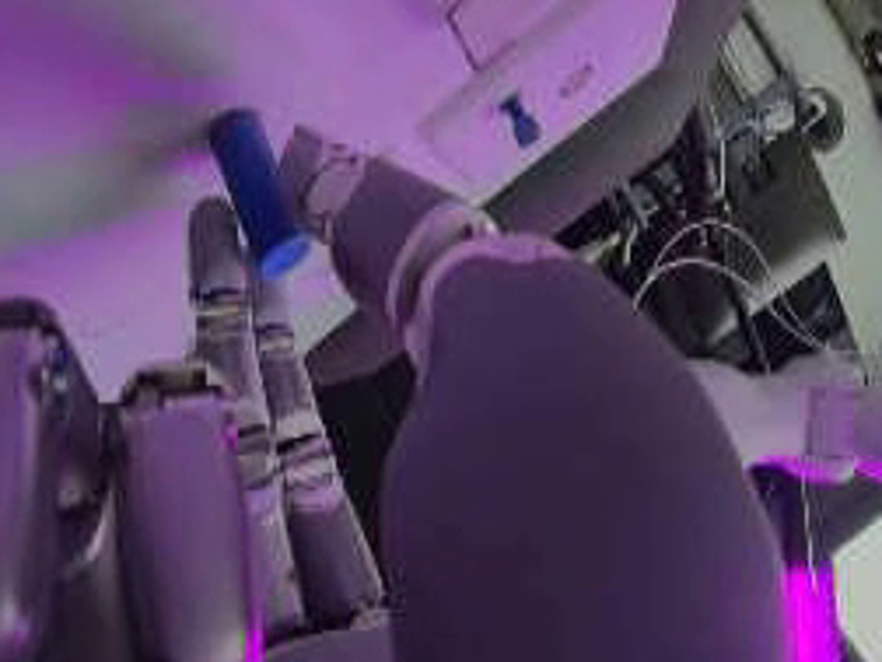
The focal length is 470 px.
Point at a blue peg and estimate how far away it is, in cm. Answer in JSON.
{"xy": [257, 194], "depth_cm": 11.6}
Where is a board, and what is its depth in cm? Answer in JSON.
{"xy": [22, 1], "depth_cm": 6.8}
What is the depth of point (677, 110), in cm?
46.0
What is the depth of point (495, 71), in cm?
19.1
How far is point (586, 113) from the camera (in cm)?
30.4
